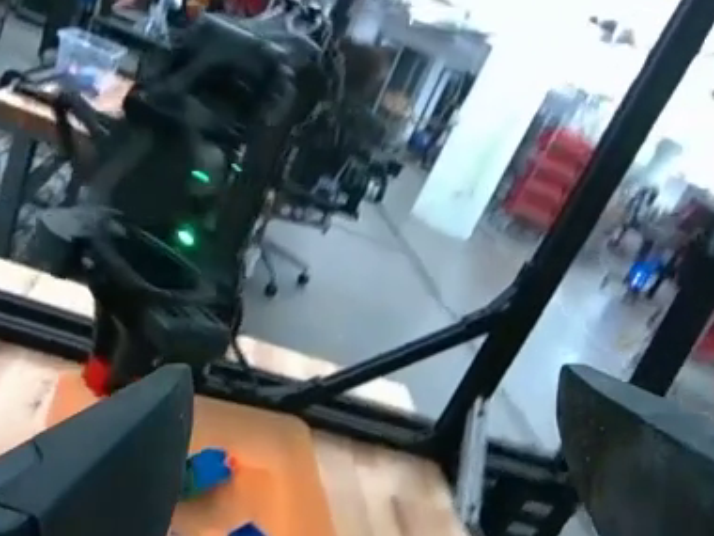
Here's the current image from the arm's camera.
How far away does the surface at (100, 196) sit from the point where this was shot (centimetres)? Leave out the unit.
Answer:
35.9
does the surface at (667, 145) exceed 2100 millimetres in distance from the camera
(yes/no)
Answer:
yes
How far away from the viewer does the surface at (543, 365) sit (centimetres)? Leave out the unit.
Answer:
381.7
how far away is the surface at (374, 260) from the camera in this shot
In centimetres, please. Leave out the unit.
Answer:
452.5
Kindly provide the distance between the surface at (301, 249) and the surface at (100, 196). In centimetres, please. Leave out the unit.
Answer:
373.9
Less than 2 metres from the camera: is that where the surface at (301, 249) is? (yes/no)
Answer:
no
